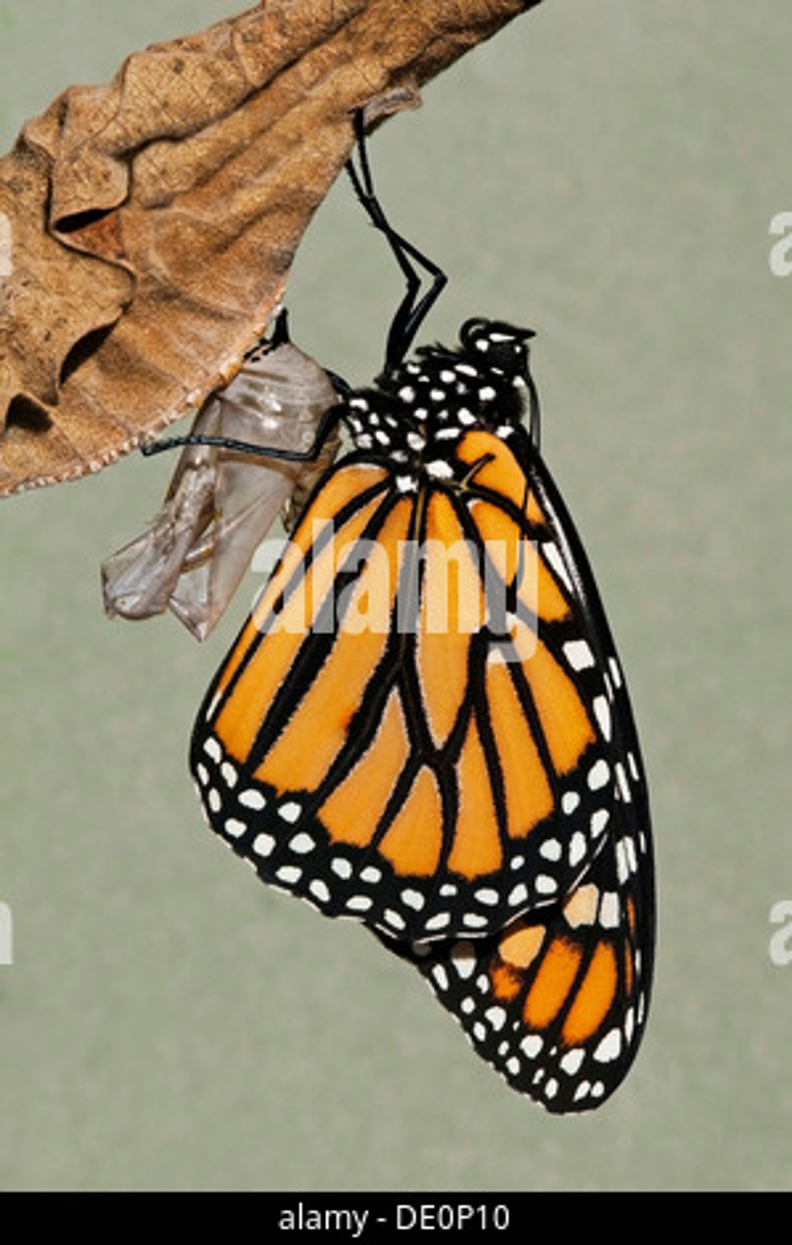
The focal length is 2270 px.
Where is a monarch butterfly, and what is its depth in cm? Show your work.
Location: (446, 716)
Edge pixels: (358, 128), (533, 1097)
Span in pixels = √((533 − 358)² + (1097 − 128)²) = 985 px
Actual span ≈ 7.6 cm
Depth = focal length × actual span / span in pixels = 2270 × 7.6 / 985 = 17.5 cm
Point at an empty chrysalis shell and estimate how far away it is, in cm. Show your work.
Location: (226, 491)
Edge pixels: (144, 618), (311, 358)
Span in pixels = √((311 − 144)² + (618 − 358)²) = 309 px
Actual span ≈ 2.2 cm
Depth = focal length × actual span / span in pixels = 2270 × 2.2 / 309 = 16.2 cm
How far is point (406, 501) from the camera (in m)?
0.17
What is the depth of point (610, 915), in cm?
18.1
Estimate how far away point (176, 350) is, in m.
0.15
